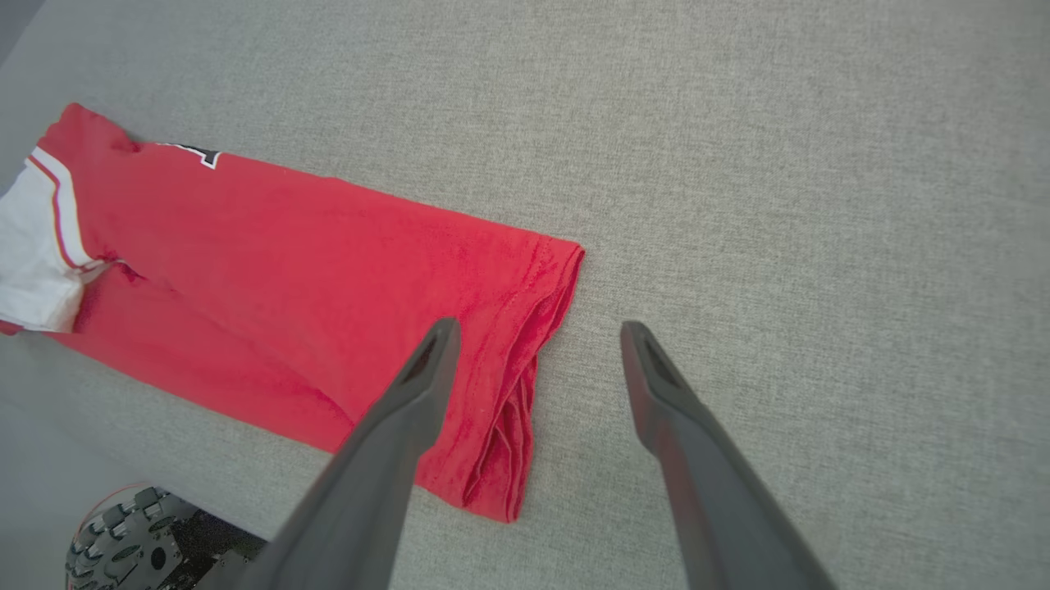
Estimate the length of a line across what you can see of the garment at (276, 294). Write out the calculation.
True span: about 14.4 cm
Opposite edges: (241, 421), (310, 174)
Span in pixels = sqrt((310 - 241)^2 + (421 - 174)^2) = 256 px
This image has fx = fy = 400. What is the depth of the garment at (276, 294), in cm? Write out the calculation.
Depth = focal length * true span / span in pixels = 400 * 14.4 / 256 = 22.5 cm
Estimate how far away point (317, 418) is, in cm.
20.8
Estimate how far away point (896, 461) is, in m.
0.15
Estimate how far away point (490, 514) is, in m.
0.18
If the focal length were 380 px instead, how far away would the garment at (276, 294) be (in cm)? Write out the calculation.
Depth = focal length * true span / span in pixels = 380 * 14.4 / 256 = 21.4 cm
